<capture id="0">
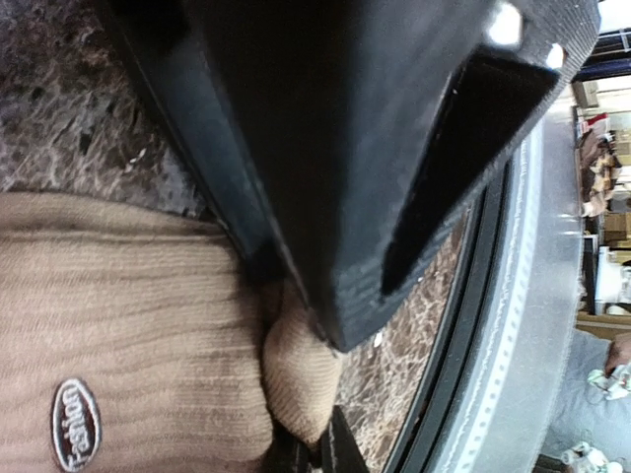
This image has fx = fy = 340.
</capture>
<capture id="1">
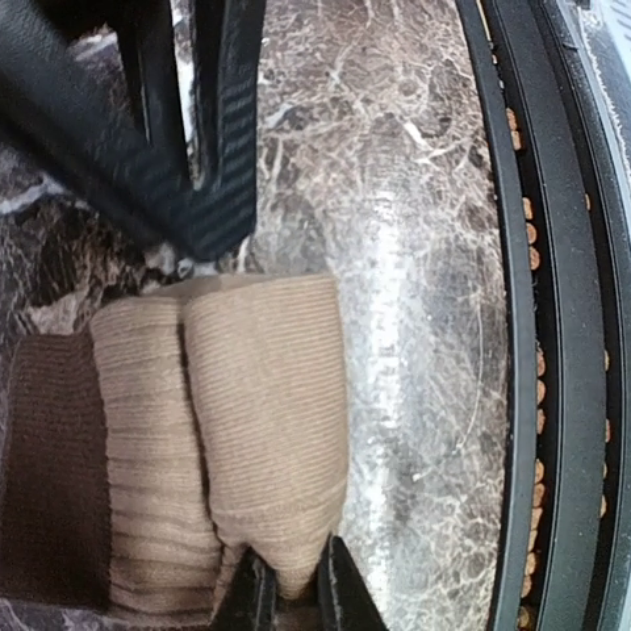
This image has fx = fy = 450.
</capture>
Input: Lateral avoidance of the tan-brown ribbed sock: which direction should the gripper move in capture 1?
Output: right
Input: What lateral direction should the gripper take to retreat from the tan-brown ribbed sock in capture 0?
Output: right
